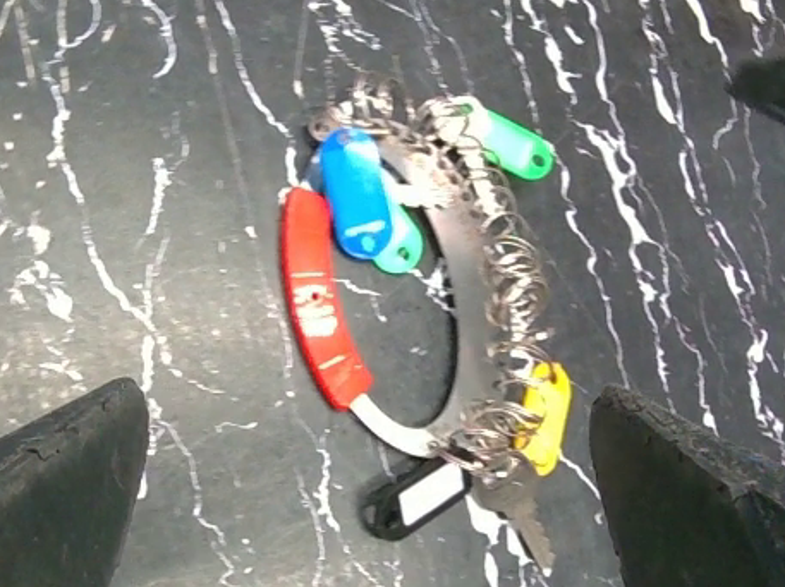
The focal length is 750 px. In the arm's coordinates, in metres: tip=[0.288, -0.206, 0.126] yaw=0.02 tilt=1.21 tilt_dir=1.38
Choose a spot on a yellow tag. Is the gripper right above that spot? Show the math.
Yellow tag: pixel (545, 395)
Spot straight below the gripper: (208, 443)
Gap right in the picture ≈ 0.139 m
Gap up in the picture ≈ 0.026 m
Picture right, in the arm's axes = (cos(yaw), sin(yaw)) = (cos(0.02), sin(0.02)) = (1.000, 0.020)
Picture up, in the arm's axes = (-sin(yaw), cos(yaw)) = (-0.020, 1.000)
Move = gap right · picture right + gap up · picture up = 0.139 · (1.000, 0.020) + 0.026 · (-0.020, 1.000) = (0.138, 0.029) m
Goal = tip + move = (0.288, -0.206) + (0.138, 0.029) = (0.426, -0.177) m
Length of the move = √(0.138² + 0.029²) = 0.141 m
Lined up (within 0.02 m)? 0.141 ≥ 0.02, so no
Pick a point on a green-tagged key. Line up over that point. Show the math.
Green-tagged key: pixel (516, 146)
Spot straight below the gripper: (208, 443)
Gap right in the picture ≈ 0.122 m
Gap up in the picture ≈ 0.131 m
Picture right, in the arm's axes = (cos(yaw), sin(yaw)) = (cos(0.02), sin(0.02)) = (1.000, 0.020)
Picture up, in the arm's axes = (-sin(yaw), cos(yaw)) = (-0.020, 1.000)
Move = gap right · picture right + gap up · picture up = 0.122 · (1.000, 0.020) + 0.131 · (-0.020, 1.000) = (0.119, 0.133) m
Goal = tip + move = (0.288, -0.206) + (0.119, 0.133) = (0.407, -0.073) m
Length of the move = √(0.119² + 0.133²) = 0.178 m
Lined up to begin with (within 0.02 m)? 0.178 ≥ 0.02, so no
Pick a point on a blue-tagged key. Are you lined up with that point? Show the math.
Blue-tagged key: pixel (352, 189)
Spot straight below the gripper: (208, 443)
Gap right in the picture ≈ 0.043 m
Gap up in the picture ≈ 0.092 m
Picture right, in the arm's axes = (cos(yaw), sin(yaw)) = (cos(0.02), sin(0.02)) = (1.000, 0.020)
Picture up, in the arm's axes = (-sin(yaw), cos(yaw)) = (-0.020, 1.000)
Move = gap right · picture right + gap up · picture up = 0.043 · (1.000, 0.020) + 0.092 · (-0.020, 1.000) = (0.041, 0.093) m
Goal = tip + move = (0.288, -0.206) + (0.041, 0.093) = (0.329, -0.113) m
Length of the move = √(0.041² + 0.093²) = 0.102 m
Lined up (within 0.02 m)? 0.102 ≥ 0.02, so no
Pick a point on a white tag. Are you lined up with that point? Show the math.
White tag: pixel (438, 486)
Spot straight below the gripper: (208, 443)
Gap right in the picture ≈ 0.086 m
Gap up in the picture ≈ -0.012 m
Picture right, in the arm's axes = (cos(yaw), sin(yaw)) = (cos(0.02), sin(0.02)) = (1.000, 0.020)
Picture up, in the arm's axes = (-sin(yaw), cos(yaw)) = (-0.020, 1.000)
Move = gap right · picture right + gap up · picture up = 0.086 · (1.000, 0.020) + (-0.012) · (-0.020, 1.000) = (0.086, -0.010) m
Goal = tip + move = (0.288, -0.206) + (0.086, -0.010) = (0.374, -0.216) m
Length of the move = √(0.086² + (-0.010)²) = 0.087 m
Lined up (within 0.02 m)? 0.087 ≥ 0.02, so no
